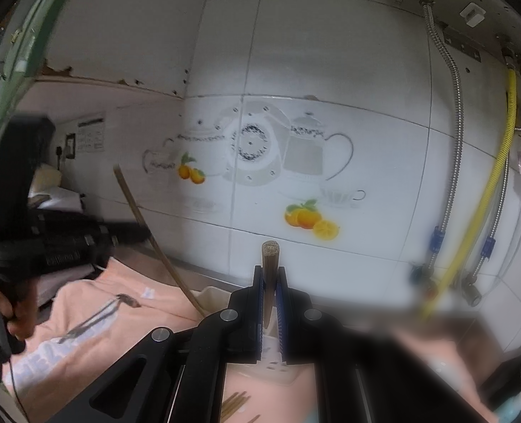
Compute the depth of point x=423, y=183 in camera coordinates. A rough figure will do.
Looks like 30 cm.

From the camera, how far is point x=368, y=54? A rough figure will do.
About 27 cm from the camera.

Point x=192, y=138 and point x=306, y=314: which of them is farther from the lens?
Point x=192, y=138, it's more distant.

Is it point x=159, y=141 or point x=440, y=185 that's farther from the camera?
Point x=159, y=141 is the more distant one.

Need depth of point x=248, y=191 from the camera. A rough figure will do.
It's roughly 39 cm from the lens.

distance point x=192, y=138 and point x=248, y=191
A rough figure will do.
Close to 15 cm.

